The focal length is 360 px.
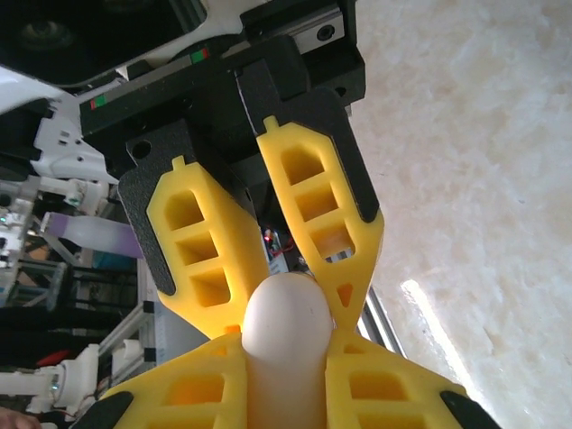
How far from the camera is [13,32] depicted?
0.07m

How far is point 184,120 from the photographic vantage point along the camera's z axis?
0.11m

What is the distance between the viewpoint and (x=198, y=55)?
0.354 ft

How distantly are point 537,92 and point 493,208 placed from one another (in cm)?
12.1

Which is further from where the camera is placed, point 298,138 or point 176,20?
point 298,138

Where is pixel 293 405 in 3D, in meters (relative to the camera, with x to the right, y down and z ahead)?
(0.002, 0.041, 0.075)

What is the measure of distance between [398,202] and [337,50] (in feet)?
1.07

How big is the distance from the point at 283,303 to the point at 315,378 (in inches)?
0.69

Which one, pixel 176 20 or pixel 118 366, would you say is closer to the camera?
pixel 176 20

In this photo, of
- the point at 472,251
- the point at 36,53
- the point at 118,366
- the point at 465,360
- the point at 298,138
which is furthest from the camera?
the point at 118,366

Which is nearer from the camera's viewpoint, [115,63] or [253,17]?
[115,63]

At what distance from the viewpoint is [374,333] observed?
1.311 ft

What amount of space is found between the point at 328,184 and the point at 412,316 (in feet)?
1.06

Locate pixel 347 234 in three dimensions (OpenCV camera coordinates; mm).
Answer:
(17, 6, 100)

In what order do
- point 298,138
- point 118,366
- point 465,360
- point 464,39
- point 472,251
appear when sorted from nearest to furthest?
point 298,138
point 465,360
point 472,251
point 464,39
point 118,366

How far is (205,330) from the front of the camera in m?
0.10

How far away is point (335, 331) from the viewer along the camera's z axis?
89mm

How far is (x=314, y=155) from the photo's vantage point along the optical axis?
10.0 centimetres

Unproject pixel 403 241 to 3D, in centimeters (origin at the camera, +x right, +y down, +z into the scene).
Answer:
(13.5, 3.0, 40.5)

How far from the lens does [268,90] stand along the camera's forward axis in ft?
0.33

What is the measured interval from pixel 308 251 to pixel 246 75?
2.11 inches

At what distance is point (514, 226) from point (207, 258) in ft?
1.05

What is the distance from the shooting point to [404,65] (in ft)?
1.55
